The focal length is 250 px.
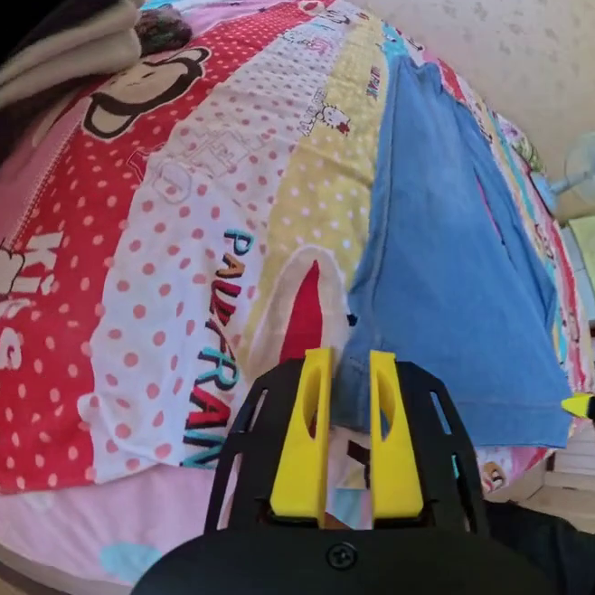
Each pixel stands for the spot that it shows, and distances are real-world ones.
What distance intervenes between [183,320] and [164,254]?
66 mm

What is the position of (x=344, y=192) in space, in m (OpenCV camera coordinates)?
(0.053, -0.132, 0.307)

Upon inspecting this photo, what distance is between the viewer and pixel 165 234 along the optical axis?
0.211 metres

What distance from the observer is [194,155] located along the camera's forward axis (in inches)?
9.66

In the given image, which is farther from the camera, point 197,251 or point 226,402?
point 197,251

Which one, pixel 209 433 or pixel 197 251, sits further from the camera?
pixel 197 251

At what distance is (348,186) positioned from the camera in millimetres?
312

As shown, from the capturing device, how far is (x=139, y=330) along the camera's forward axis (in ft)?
0.567

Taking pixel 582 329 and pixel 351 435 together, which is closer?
pixel 351 435

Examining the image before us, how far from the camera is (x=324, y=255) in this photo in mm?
263

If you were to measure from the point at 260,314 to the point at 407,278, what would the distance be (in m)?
0.172

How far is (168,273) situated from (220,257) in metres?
0.044

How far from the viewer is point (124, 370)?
0.156m

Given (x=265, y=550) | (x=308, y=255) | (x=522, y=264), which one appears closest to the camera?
(x=265, y=550)

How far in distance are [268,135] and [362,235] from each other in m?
0.168

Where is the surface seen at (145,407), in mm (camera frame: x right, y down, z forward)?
(-106, 66, 148)

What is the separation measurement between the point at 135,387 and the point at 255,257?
13.3 cm

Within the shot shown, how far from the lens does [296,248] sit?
0.251 meters

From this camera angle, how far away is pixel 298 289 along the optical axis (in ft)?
0.763

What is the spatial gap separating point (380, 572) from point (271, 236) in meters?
0.243

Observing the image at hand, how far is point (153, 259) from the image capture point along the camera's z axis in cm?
20.0

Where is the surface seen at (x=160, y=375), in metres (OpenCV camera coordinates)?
(-0.097, 0.048, 0.161)

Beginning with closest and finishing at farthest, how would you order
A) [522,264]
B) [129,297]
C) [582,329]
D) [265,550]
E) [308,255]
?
[265,550] → [129,297] → [308,255] → [522,264] → [582,329]
